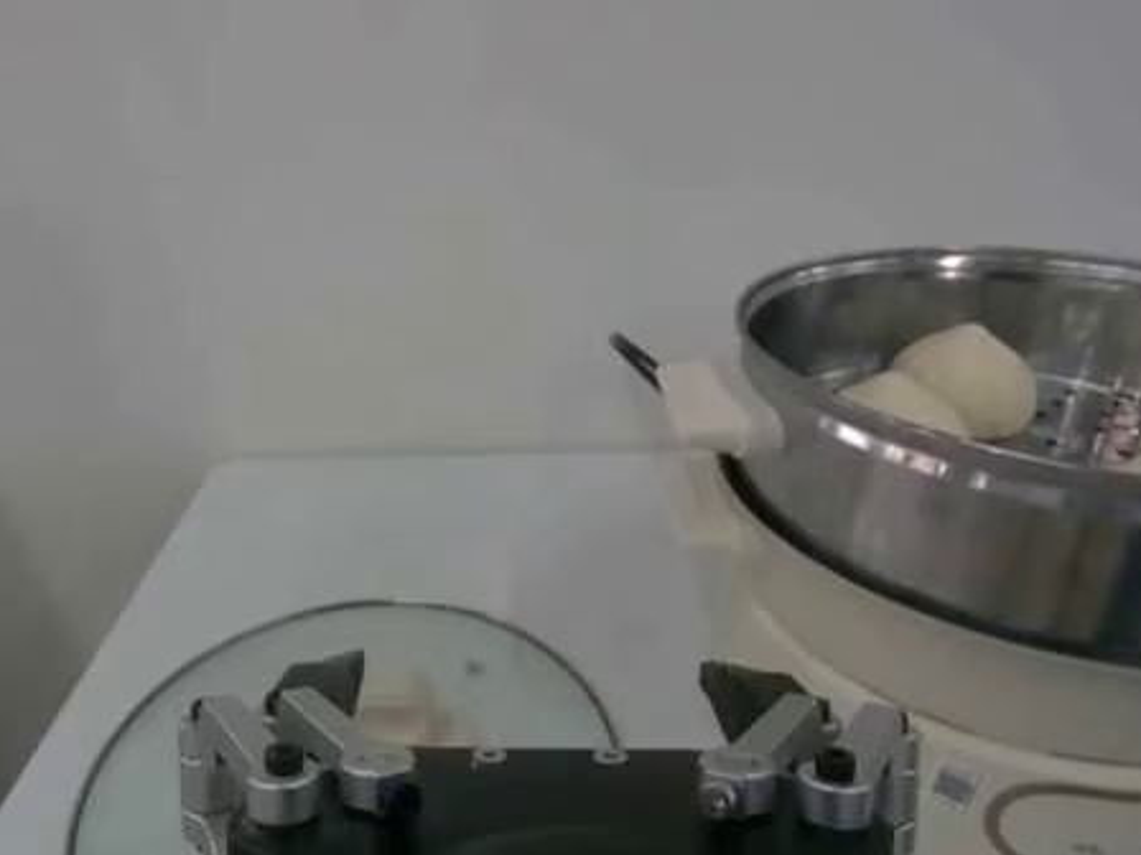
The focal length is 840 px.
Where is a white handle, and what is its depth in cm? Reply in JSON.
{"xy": [727, 421], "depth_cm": 38.7}
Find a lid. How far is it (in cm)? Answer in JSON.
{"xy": [467, 683], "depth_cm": 50.7}
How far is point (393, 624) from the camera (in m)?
0.549
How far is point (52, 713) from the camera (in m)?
0.909
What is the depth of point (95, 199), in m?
0.648
